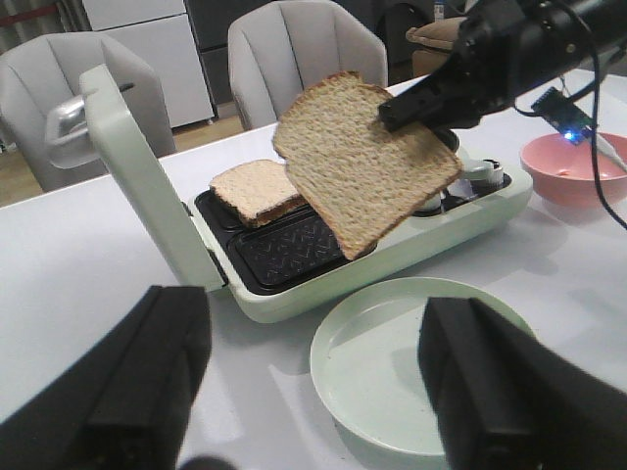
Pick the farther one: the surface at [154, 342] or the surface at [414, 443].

surface at [414, 443]

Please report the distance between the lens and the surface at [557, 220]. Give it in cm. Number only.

55.4

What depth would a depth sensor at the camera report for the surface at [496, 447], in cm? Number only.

7.4

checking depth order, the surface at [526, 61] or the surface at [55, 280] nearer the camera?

surface at [526, 61]

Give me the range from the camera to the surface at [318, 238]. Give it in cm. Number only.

49.4

